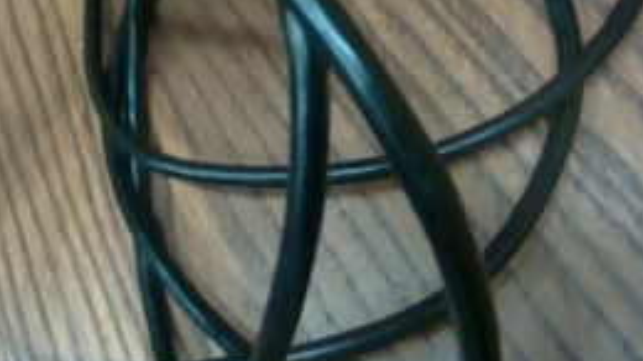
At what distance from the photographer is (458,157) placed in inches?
6.82

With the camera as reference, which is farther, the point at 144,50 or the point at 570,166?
the point at 144,50

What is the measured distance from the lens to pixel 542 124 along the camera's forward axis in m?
0.172

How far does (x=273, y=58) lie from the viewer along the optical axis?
0.619 feet

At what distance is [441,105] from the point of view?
0.580 ft

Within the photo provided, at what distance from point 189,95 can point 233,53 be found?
0.015 metres

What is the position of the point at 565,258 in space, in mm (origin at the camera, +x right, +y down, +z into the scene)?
(47, 15, 164)

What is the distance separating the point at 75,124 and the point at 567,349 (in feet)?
0.406

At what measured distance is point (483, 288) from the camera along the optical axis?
90mm

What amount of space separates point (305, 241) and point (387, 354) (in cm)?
7.5

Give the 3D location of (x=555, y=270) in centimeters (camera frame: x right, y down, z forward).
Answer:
(4.5, 1.8, 16.4)

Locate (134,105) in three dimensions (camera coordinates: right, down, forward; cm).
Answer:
(-4.5, -1.8, 18.9)

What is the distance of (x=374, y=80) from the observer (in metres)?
0.083

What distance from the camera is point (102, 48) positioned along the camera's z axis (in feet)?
0.655

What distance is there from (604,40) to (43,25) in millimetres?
135

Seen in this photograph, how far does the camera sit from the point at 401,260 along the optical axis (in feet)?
0.560

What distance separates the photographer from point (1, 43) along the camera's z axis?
0.208 m

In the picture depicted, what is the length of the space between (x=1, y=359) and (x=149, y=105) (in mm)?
72

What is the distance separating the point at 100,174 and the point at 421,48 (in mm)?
81
